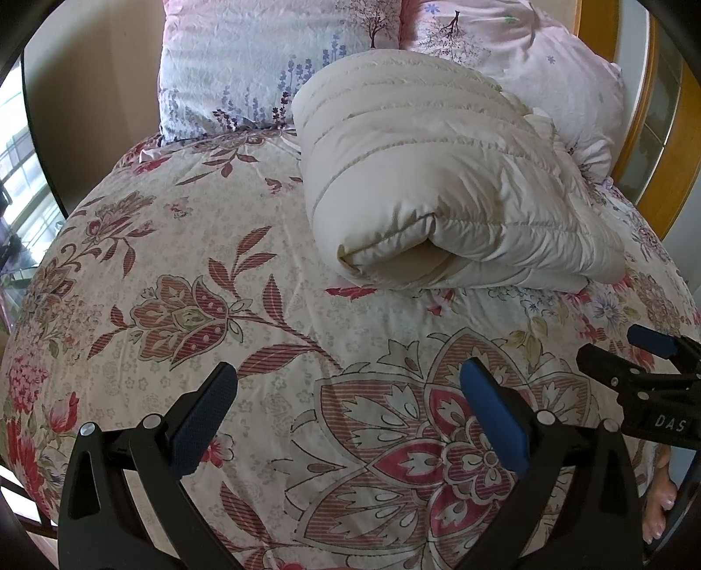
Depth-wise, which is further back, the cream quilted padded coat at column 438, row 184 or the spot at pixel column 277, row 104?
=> spot at pixel column 277, row 104
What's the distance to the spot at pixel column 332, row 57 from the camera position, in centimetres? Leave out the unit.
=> 26.9
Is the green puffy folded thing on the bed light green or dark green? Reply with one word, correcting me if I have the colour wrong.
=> Cream
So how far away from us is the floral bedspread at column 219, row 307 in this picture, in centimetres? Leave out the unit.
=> 15.6
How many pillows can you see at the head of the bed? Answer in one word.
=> Two
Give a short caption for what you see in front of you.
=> Folded quilted item on a bed
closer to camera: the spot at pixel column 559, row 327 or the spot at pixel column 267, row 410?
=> spot at pixel column 267, row 410
